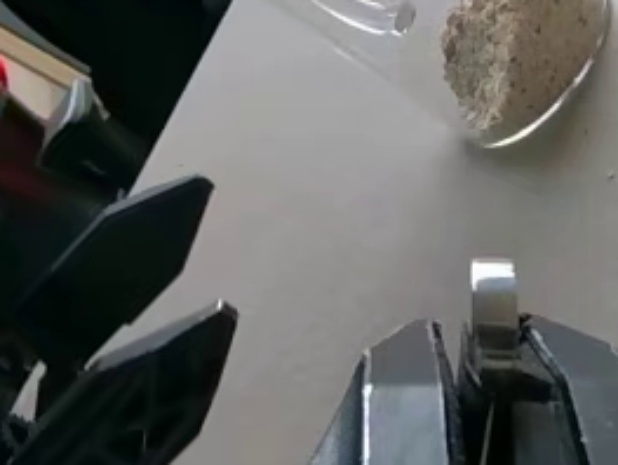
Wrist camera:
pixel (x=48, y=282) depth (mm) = 253
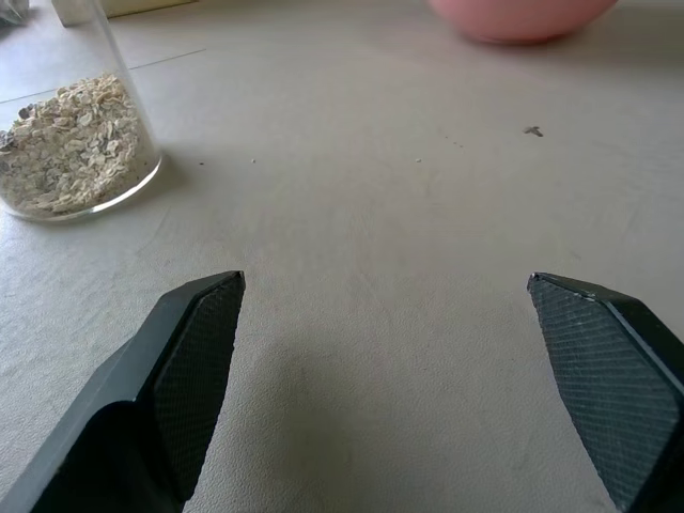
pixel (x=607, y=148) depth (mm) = 176
